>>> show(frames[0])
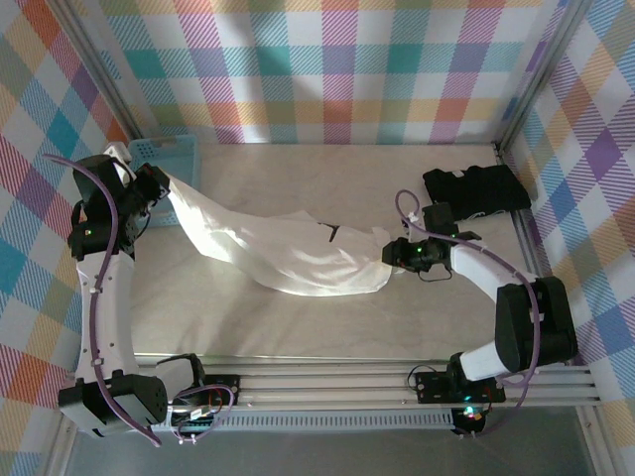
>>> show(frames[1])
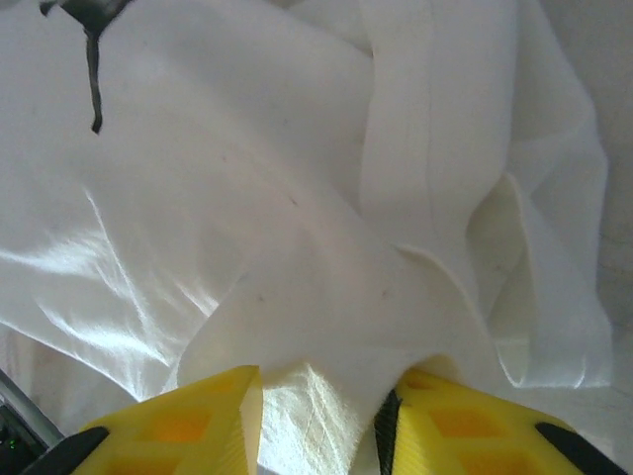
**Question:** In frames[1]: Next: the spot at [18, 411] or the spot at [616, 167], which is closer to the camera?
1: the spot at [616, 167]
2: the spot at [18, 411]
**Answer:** 1

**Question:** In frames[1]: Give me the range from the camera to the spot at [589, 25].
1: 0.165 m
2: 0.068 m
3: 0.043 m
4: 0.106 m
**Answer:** 4

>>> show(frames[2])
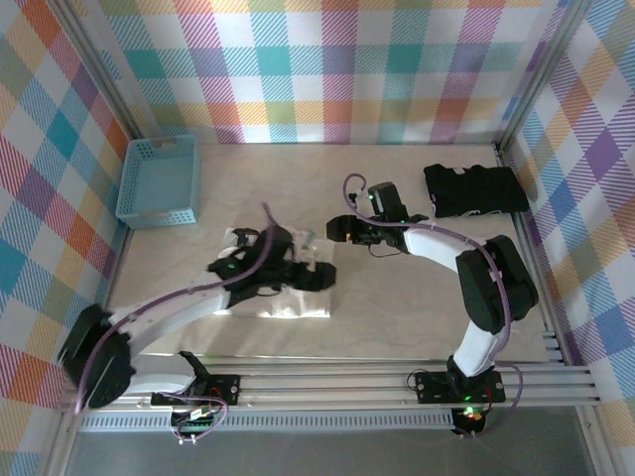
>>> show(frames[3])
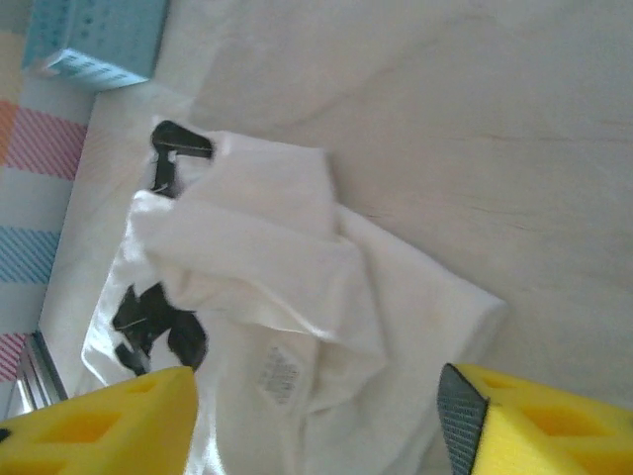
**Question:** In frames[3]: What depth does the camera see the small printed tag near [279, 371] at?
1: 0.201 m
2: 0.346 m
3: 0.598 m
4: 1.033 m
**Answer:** 1

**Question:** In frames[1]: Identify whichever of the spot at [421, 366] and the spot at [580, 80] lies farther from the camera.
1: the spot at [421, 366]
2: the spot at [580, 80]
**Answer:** 2

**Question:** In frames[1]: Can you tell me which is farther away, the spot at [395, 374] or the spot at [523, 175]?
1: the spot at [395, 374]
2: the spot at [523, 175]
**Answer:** 2

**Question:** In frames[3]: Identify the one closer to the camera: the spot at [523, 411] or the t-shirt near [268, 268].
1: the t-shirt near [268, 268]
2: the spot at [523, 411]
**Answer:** 2

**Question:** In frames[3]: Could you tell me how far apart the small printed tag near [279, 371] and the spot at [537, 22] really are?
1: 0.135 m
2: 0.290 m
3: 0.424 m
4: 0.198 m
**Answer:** 4

